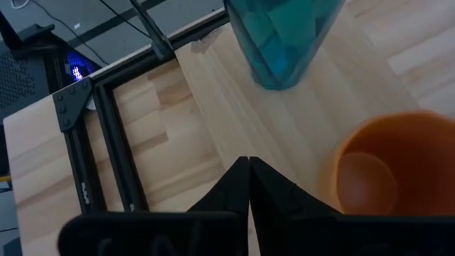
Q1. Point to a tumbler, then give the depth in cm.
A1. (284, 35), 14.0 centimetres

